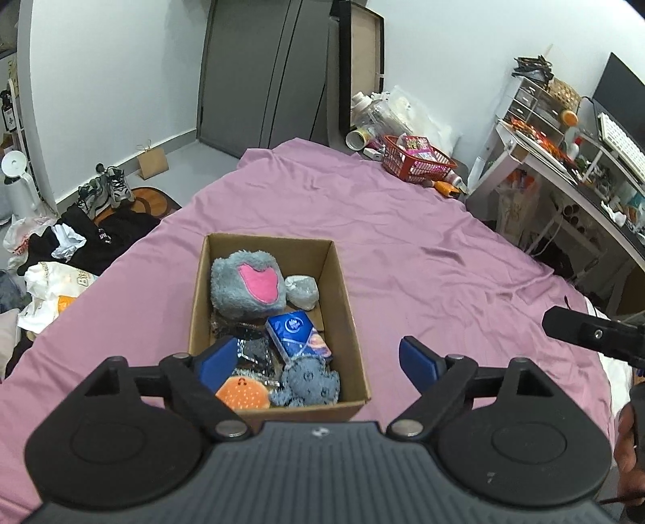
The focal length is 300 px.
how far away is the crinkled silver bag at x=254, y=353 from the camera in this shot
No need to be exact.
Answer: Approximately 310 millimeters
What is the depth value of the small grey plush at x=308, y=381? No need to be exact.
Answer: Approximately 284 millimeters
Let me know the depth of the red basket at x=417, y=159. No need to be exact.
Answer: Approximately 681 millimeters
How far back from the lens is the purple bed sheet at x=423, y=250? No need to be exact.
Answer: Approximately 526 millimeters
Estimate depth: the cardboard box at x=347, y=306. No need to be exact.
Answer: Approximately 305 millimeters
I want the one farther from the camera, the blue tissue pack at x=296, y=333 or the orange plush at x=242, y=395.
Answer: The blue tissue pack
